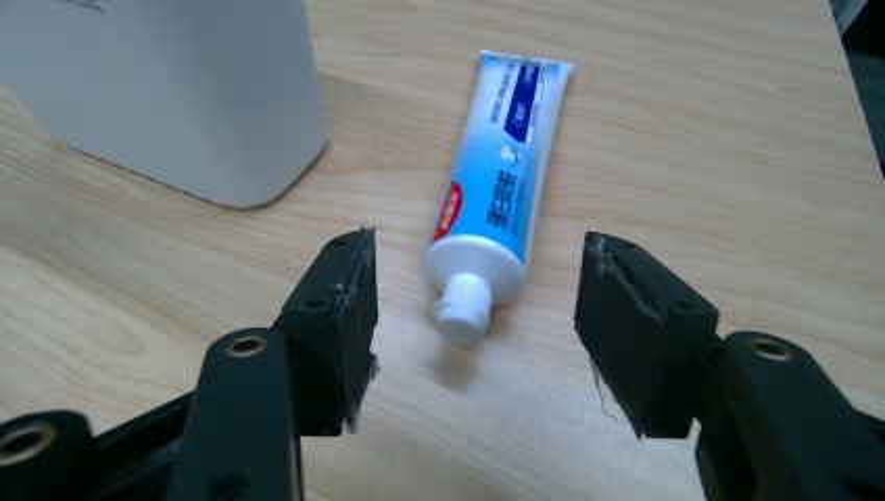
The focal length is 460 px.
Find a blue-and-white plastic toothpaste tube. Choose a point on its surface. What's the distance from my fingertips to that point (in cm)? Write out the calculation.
Where the fingertips would meet: pixel (477, 276), depth: about 11.2 cm
Blue-and-white plastic toothpaste tube: pixel (476, 255), depth: about 15.4 cm
Ahead = object depth - fingertip depth = 15.4 - 11.2 = 4.2 cm
Right of the fingertips: about 0.3 cm
Down from the fingertips: about -0.5 cm
Total distance = sqrt(ahead^2 + right^2 + down^2) = sqrt(4.2^2 + 0.3^2 + (-0.5)^2) = 4.2 cm
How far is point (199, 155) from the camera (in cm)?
17.7
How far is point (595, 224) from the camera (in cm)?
20.8
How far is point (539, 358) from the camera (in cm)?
16.7
